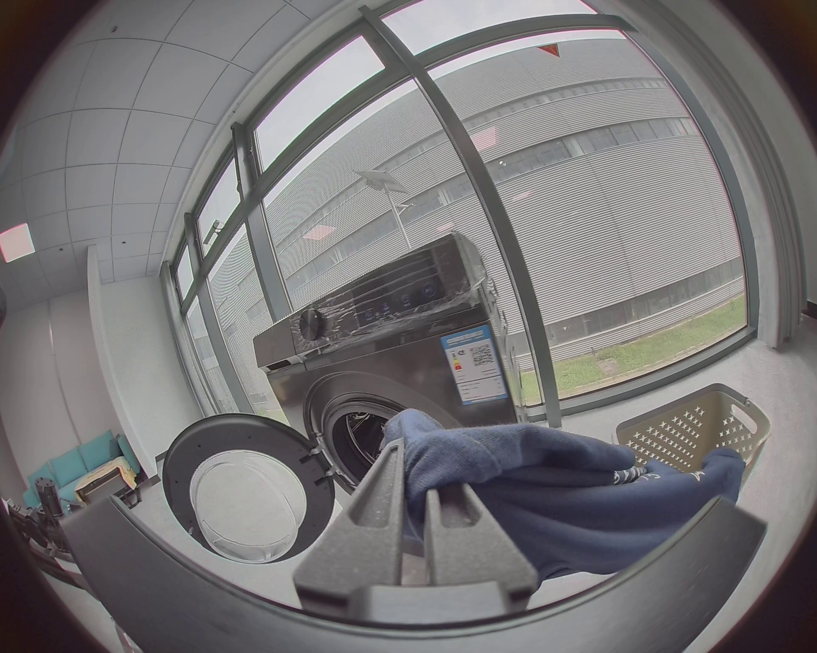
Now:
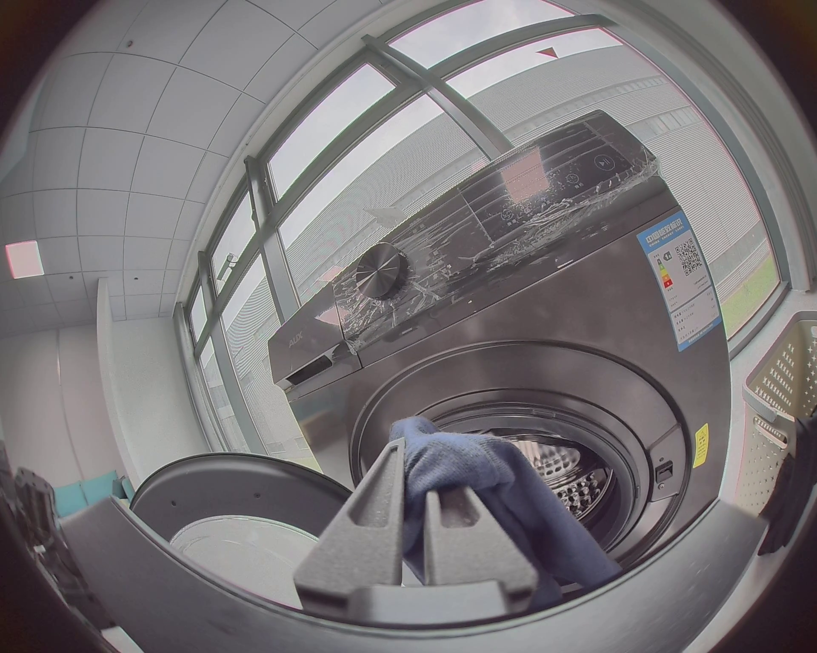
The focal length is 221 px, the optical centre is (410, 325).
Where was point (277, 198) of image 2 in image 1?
[262, 169]
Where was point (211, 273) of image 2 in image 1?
[197, 233]
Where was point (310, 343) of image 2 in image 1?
[278, 350]
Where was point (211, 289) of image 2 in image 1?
[197, 250]
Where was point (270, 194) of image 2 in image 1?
[256, 165]
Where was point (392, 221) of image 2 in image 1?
[365, 209]
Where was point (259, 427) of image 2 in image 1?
[241, 377]
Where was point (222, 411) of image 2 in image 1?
[207, 362]
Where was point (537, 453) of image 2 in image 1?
hidden
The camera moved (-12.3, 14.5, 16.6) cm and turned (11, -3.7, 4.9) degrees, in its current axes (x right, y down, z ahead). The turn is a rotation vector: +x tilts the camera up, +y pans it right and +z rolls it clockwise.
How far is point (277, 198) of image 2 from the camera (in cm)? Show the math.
Match in image 1: (262, 169)
Lens distortion: too large to triangulate
Estimated depth ≈ 148.1 cm
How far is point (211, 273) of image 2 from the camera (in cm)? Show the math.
Match in image 1: (197, 233)
Lens distortion: too large to triangulate
Estimated depth ≈ 216.9 cm
